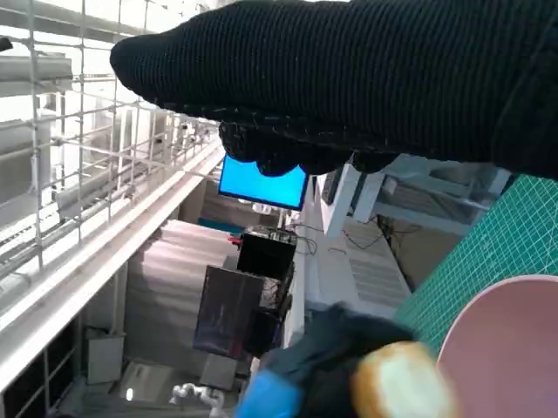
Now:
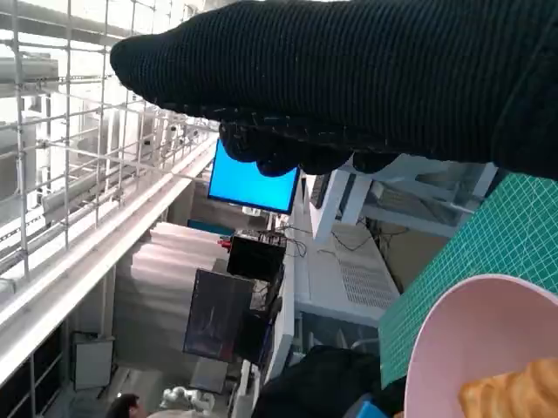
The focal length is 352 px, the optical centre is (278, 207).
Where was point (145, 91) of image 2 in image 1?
on the gripper
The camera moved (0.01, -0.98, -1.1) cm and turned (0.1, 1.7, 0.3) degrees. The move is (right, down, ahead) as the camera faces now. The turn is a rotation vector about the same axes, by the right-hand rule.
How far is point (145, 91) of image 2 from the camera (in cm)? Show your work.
In image 1: it moves with the camera, so can't triangulate
Estimated depth ~ 8.1 cm
